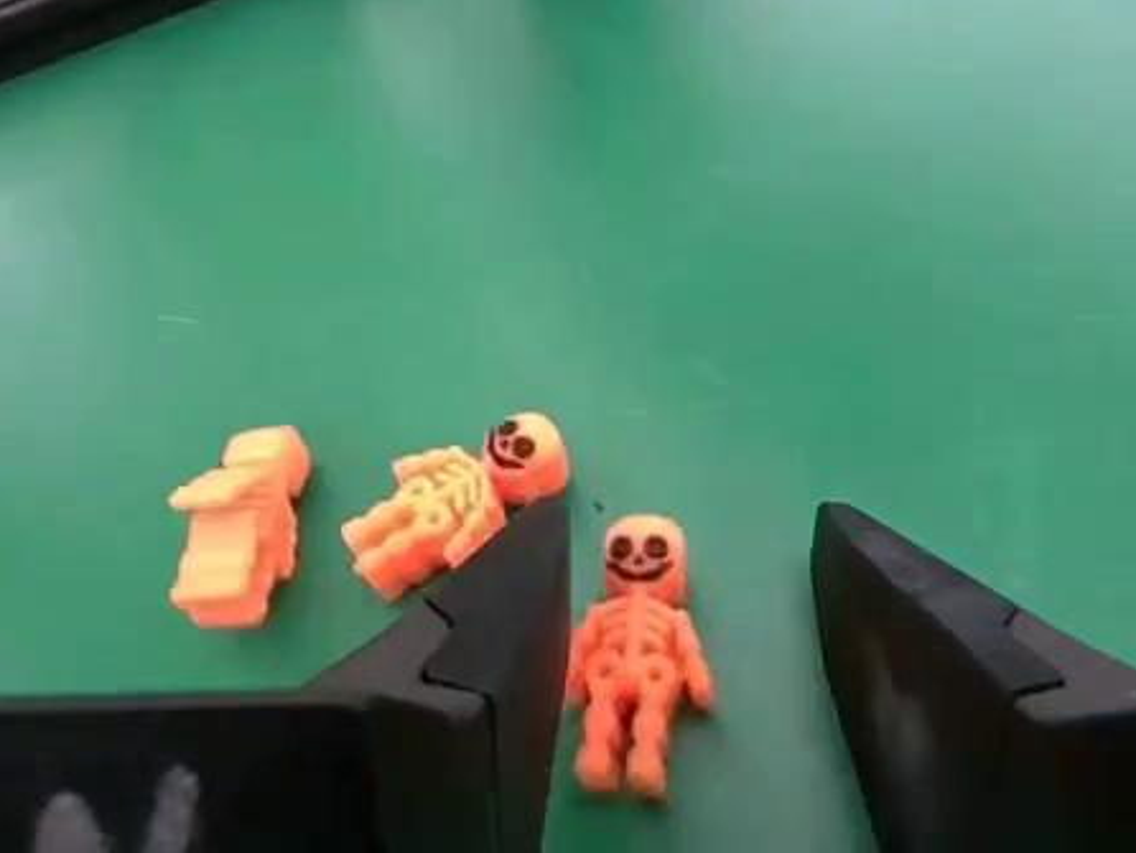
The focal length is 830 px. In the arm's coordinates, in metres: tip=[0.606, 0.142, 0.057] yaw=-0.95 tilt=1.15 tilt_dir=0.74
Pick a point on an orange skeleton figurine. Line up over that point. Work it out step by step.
Orange skeleton figurine: at (638, 663)
Where the gripper would land: (706, 586)
Offset right in the image ≈ -0.010 m
Offset up in the image ≈ -0.014 m
Image right, in the arm's axes = (cos(yaw), sin(yaw)) = (cos(-0.95), sin(-0.95)) = (0.582, -0.813)
Image up, in the arm's axes = (-sin(yaw), cos(yaw)) = (0.813, 0.582)
Move = offset right · image right + offset up · image up = -0.010 · (0.582, -0.813) + (-0.014) · (0.813, 0.582) = (-0.017, 0.000) m
Target = tip + move = (0.606, 0.142) + (-0.017, 0.000) = (0.589, 0.142) m
Length of the move = √((-0.017)² + 0.000²) = 0.017 m
Lined up before moving (within 0.02 m)? 0.017 < 0.02, so yes
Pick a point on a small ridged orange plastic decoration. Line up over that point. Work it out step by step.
Small ridged orange plastic decoration: at (421, 533)
Where the gripper would land: (706, 586)
Offset right in the image ≈ -0.038 m
Offset up in the image ≈ 0.005 m
Image right, in the arm's axes = (cos(yaw), sin(yaw)) = (cos(-0.95), sin(-0.95)) = (0.582, -0.813)
Image up, in the arm's axes = (-sin(yaw), cos(yaw)) = (0.813, 0.582)
Move = offset right · image right + offset up · image up = -0.038 · (0.582, -0.813) + 0.005 · (0.813, 0.582) = (-0.018, 0.034) m
Target = tip + move = (0.606, 0.142) + (-0.018, 0.034) = (0.588, 0.176) m
Length of the move = √((-0.018)² + 0.034²) = 0.038 m
Lined up before moving (within 0.02 m)? 0.038 ≥ 0.02, so no
